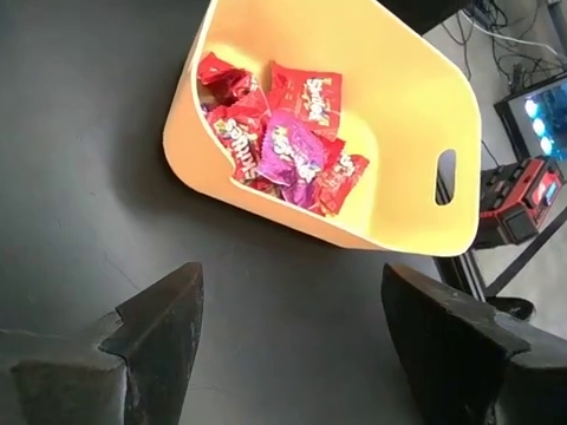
Find the distance between pixel (265, 218) and pixel (178, 253).
(A) 143 mm
(B) 221 mm
(C) 92 mm
(C) 92 mm
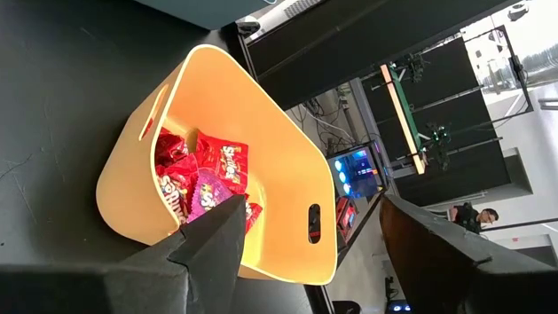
Find the distance between pixel (532, 188) and pixel (437, 51).
(A) 2281 mm
(B) 1139 mm
(A) 2281 mm
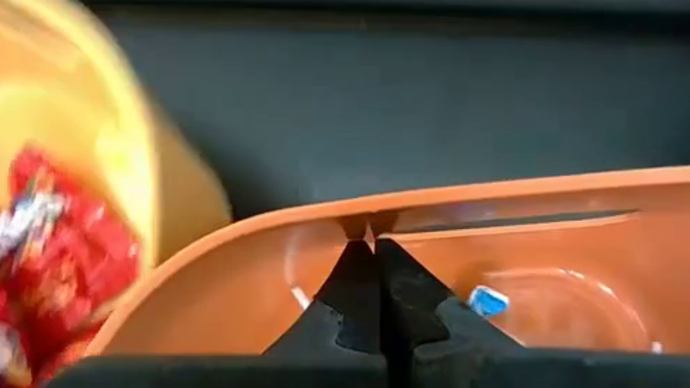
Find the distance between pixel (560, 55) and pixel (519, 280).
(A) 99 mm
(B) 70 mm
(A) 99 mm
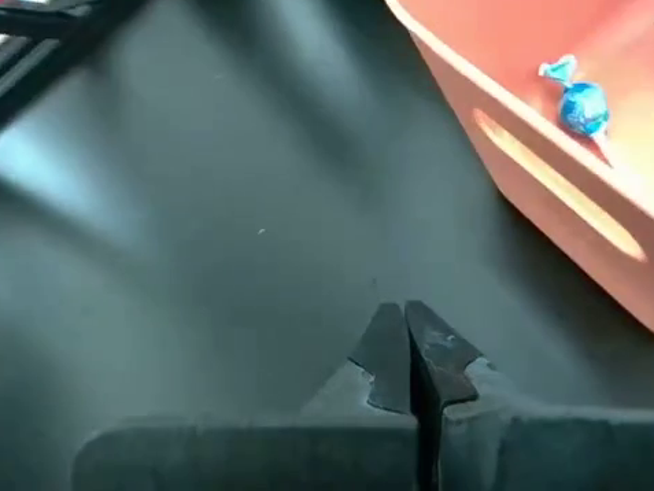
Find the distance between pixel (177, 24) and pixel (342, 381).
(A) 829 mm
(B) 456 mm
(B) 456 mm
